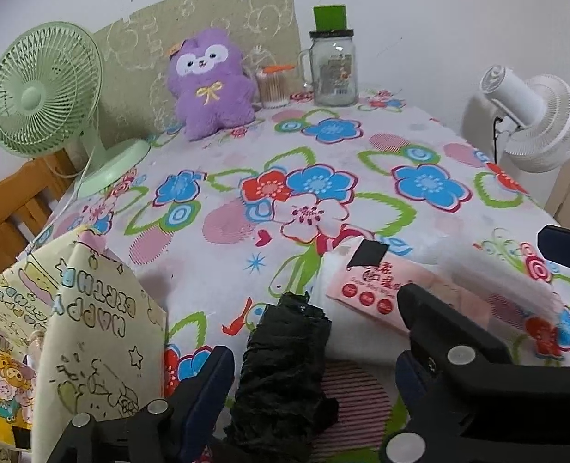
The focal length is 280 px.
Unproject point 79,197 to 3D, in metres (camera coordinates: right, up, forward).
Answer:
(-0.379, 0.080, 0.422)

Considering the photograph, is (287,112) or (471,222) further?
(287,112)

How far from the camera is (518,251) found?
0.181 m

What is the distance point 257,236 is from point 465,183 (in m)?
0.221

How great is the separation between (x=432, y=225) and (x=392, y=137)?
0.580ft

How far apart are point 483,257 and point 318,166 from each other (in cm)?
19.5

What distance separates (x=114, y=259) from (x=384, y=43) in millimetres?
649

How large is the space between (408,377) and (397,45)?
68.0cm

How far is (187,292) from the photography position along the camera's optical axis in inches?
8.35

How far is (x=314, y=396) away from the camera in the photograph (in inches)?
4.80

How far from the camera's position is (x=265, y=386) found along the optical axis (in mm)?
121

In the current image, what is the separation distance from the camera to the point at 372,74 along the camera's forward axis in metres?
0.555

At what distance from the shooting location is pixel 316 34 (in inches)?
15.15

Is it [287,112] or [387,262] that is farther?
[287,112]

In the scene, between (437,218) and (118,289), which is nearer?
(118,289)

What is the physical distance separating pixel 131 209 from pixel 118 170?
0.152 metres

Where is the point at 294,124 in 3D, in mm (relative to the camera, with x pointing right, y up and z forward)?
(12, 167, 420)

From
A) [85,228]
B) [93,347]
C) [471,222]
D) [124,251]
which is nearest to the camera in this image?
[93,347]

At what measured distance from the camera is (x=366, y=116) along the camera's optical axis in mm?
412

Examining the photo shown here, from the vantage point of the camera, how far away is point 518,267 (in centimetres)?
17.0

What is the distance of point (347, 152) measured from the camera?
326 mm

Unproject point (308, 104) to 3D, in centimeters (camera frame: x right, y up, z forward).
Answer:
(3.8, 23.9, 49.2)

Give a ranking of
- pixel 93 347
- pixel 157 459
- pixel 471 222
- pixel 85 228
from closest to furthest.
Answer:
pixel 157 459, pixel 93 347, pixel 85 228, pixel 471 222
